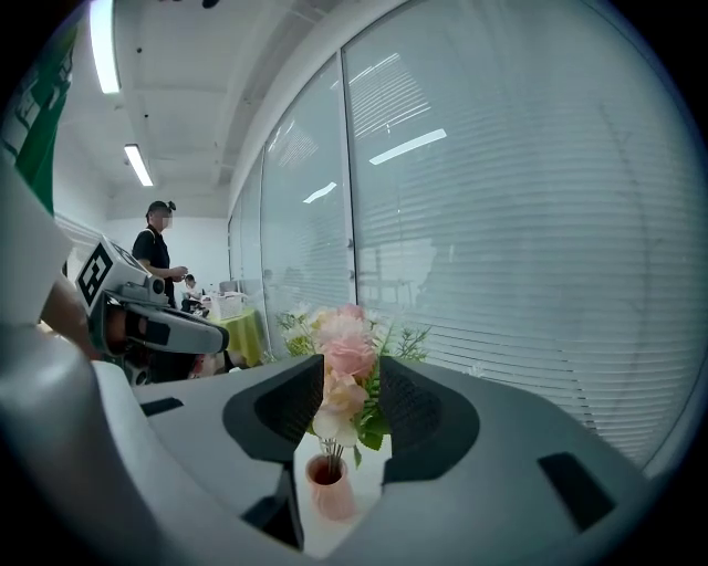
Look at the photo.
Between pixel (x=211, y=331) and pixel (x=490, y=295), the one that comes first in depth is pixel (x=211, y=331).
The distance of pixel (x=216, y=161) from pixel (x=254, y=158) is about 1808 millimetres.
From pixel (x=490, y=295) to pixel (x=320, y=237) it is 619 millimetres.
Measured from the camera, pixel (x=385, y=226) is 475 millimetres away.
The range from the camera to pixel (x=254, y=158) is 1484 millimetres.
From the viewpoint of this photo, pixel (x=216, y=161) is 2213 millimetres away.
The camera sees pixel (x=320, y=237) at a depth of 689 millimetres.
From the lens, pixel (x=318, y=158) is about 663 millimetres away.
